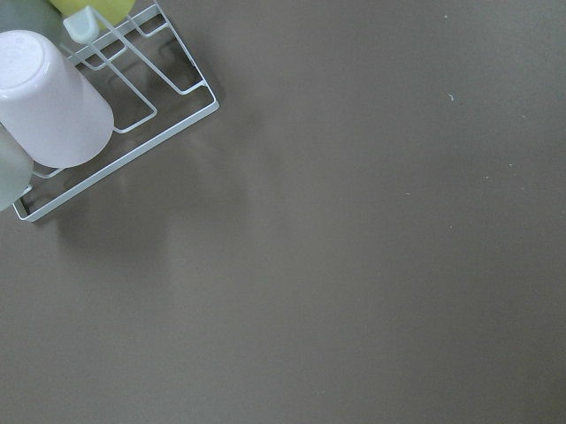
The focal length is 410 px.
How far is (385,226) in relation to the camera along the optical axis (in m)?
0.387

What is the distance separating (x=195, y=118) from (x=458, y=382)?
0.347m

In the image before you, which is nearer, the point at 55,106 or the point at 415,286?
the point at 55,106

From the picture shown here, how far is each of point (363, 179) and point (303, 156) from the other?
0.062 meters

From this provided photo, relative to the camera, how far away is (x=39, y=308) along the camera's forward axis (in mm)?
402

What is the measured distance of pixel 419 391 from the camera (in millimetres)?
362

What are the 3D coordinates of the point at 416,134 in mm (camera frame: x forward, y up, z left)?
(398, 77, -129)

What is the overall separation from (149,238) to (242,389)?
0.169 meters

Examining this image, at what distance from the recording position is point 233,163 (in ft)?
1.341

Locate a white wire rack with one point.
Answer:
(124, 156)

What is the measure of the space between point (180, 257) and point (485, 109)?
1.072 feet

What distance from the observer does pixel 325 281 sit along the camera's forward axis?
1.259 ft

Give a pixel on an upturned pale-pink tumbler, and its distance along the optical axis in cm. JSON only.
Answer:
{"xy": [53, 98], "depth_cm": 27.9}

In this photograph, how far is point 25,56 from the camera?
26.7 cm

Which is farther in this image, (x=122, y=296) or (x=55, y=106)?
(x=122, y=296)

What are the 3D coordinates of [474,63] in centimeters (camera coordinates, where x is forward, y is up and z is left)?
(40.4, 14.9, -18.8)

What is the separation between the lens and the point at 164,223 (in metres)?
0.405

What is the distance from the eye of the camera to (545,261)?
0.370 metres

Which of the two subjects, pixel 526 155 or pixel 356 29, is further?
pixel 356 29
